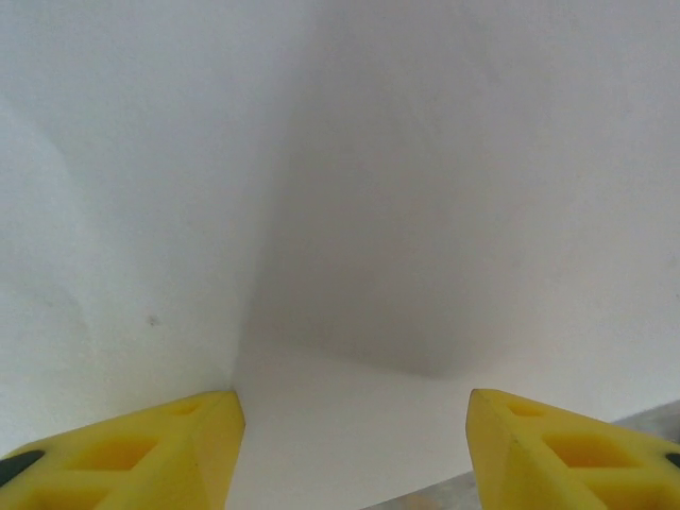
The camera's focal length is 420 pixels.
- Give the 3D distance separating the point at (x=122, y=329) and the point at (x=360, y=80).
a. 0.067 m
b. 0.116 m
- a. 0.067 m
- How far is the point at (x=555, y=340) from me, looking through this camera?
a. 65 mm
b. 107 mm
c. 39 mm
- b. 107 mm
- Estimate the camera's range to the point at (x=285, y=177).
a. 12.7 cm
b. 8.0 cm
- b. 8.0 cm
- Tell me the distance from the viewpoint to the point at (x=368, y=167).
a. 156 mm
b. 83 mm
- b. 83 mm
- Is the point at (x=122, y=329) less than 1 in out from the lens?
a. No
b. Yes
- a. No
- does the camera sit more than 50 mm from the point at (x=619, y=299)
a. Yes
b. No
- a. Yes
